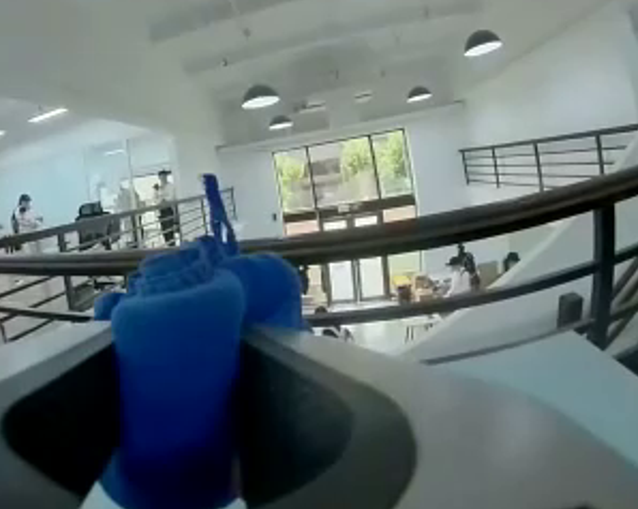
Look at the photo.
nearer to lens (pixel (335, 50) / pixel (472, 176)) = pixel (335, 50)
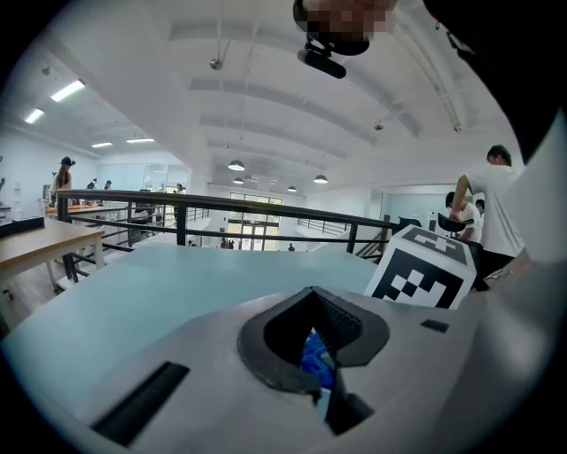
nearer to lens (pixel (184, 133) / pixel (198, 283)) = pixel (198, 283)
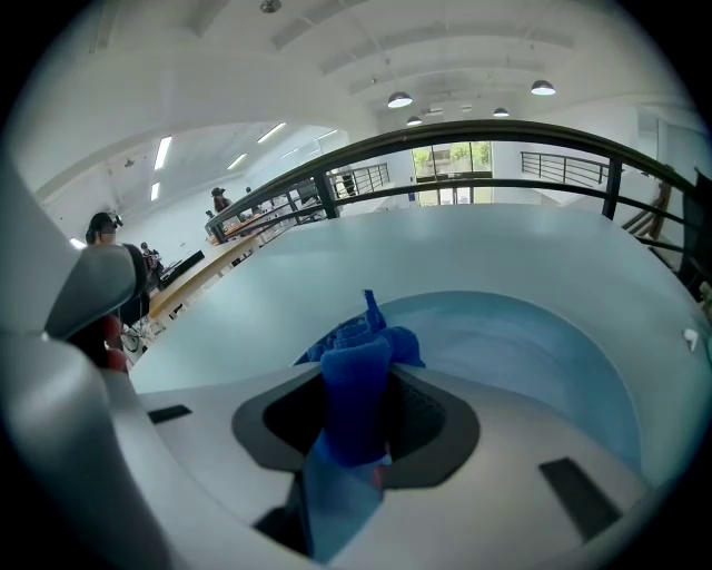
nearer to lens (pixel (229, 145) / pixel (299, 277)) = pixel (299, 277)
